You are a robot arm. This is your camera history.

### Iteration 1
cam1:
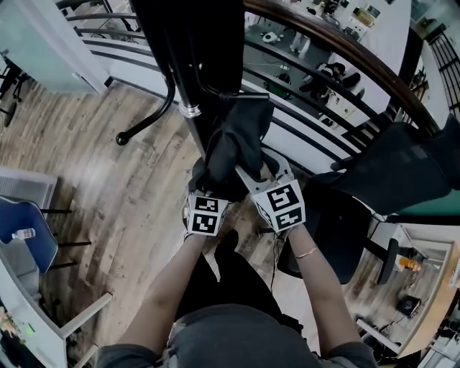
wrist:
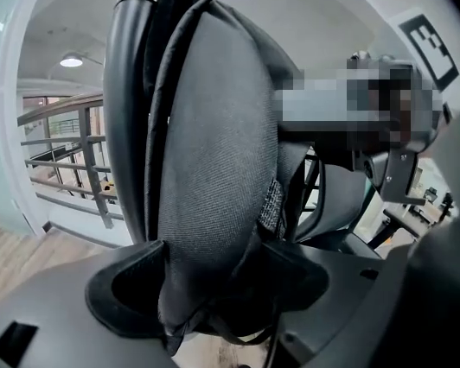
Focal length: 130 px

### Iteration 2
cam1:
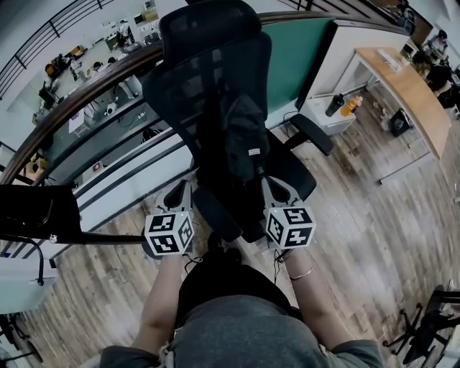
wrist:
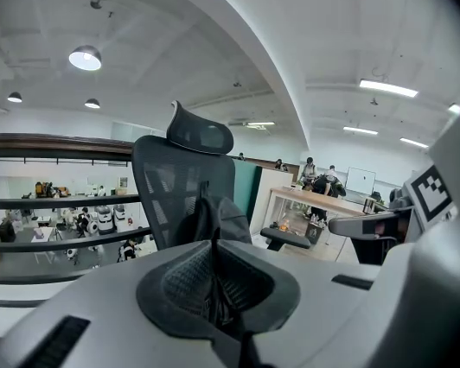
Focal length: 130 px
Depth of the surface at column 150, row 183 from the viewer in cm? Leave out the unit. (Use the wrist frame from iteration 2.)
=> 29.1
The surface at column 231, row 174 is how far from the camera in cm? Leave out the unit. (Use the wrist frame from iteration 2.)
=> 66.8
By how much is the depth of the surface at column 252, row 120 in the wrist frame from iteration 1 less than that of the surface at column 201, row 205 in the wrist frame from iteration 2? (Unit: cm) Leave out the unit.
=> 33.8
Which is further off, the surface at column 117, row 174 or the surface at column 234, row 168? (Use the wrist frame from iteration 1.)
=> surface at column 117, row 174
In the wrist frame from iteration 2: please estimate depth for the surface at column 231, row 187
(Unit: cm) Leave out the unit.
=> 66.3
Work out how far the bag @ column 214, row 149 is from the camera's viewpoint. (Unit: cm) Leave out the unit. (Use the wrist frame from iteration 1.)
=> 8.0
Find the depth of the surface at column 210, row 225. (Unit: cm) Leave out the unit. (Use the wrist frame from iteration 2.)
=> 36.4
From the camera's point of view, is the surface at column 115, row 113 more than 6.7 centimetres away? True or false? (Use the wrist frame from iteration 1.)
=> True.
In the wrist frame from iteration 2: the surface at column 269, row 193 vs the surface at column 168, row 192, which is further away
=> surface at column 269, row 193
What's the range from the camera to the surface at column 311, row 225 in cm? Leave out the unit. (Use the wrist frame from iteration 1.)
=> 43.8
